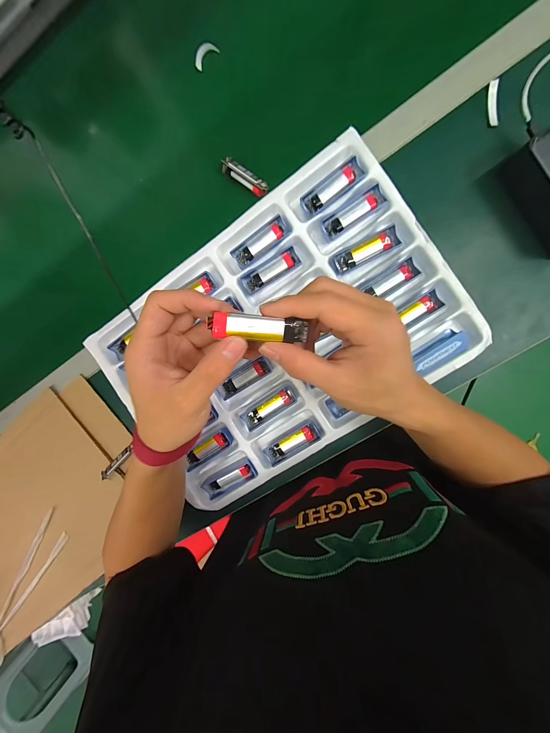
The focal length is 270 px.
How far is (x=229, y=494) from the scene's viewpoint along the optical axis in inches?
15.11

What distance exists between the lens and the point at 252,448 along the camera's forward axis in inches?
14.82

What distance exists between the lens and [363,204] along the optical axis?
32.6cm

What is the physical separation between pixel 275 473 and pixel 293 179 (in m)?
0.387

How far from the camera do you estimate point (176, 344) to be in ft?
0.677

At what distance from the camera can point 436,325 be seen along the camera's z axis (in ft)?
1.087

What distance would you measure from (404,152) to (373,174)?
0.206 feet

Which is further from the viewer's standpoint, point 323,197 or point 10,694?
point 10,694

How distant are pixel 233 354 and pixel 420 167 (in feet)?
1.192

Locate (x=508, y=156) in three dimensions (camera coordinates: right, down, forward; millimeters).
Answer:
(271, -244, 307)

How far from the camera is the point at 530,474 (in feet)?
0.832

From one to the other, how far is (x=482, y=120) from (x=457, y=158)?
0.041 m

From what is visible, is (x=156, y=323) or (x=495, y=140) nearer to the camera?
(x=156, y=323)

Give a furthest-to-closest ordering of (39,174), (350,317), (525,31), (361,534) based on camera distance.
(39,174) → (525,31) → (361,534) → (350,317)

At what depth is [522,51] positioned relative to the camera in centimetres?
29.8

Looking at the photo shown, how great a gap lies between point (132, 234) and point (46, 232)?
0.812 ft

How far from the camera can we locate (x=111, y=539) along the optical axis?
29.1 cm

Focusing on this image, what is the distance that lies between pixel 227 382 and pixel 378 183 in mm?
313

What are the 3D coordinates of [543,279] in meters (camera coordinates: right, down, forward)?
(0.323, -0.105, 0.320)

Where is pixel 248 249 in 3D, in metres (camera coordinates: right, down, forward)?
(-0.036, -0.155, 0.352)

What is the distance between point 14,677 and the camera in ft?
3.332

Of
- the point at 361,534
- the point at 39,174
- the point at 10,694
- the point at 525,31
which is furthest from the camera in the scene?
the point at 10,694

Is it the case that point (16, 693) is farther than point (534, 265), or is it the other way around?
point (16, 693)
